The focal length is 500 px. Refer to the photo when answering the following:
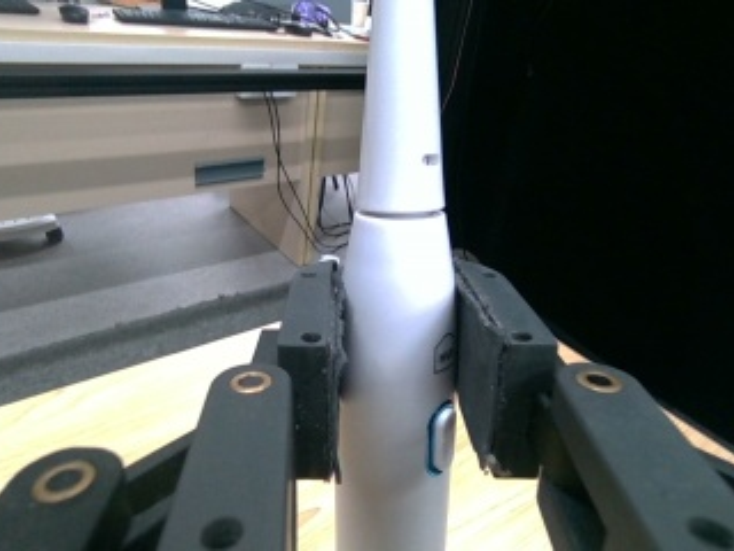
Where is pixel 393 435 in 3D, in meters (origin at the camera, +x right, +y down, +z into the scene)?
(0.005, 0.032, 0.099)

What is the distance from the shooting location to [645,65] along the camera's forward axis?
0.737 meters

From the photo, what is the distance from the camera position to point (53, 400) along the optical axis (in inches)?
14.09

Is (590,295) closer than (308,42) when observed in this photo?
Yes

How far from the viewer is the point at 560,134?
86.2 centimetres

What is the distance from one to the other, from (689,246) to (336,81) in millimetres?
955

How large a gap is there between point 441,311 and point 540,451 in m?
0.030

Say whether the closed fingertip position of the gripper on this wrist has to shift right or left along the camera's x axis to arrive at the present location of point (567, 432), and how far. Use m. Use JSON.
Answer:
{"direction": "right", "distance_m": 0.023}

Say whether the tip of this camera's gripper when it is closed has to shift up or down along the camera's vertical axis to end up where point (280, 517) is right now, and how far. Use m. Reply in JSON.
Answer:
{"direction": "down", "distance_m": 0.017}

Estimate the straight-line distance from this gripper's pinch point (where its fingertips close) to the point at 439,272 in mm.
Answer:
22

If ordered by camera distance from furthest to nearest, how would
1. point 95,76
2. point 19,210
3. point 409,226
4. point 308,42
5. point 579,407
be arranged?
1. point 308,42
2. point 19,210
3. point 95,76
4. point 409,226
5. point 579,407

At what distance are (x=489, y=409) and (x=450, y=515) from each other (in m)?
0.280

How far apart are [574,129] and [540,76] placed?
11.1 cm

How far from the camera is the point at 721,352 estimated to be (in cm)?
75.0

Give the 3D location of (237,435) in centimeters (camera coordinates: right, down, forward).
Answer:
(-1.6, 1.9, 6.0)

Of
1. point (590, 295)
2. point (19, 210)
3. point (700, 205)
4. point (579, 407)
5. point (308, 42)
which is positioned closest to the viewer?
point (579, 407)

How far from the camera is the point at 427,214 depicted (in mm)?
94

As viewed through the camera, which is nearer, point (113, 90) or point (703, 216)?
point (703, 216)

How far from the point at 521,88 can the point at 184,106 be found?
2.812ft

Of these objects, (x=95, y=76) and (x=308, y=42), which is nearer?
(x=95, y=76)

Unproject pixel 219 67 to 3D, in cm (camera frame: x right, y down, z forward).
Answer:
(-35.4, -49.5, 116.7)

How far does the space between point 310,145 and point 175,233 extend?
666mm

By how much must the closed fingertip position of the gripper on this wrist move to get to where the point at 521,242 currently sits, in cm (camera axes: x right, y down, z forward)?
(29.3, -7.1, 86.1)

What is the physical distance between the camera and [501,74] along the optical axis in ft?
2.965

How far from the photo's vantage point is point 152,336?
1.358 metres

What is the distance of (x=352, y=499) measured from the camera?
112 millimetres

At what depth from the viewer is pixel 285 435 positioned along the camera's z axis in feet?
0.198
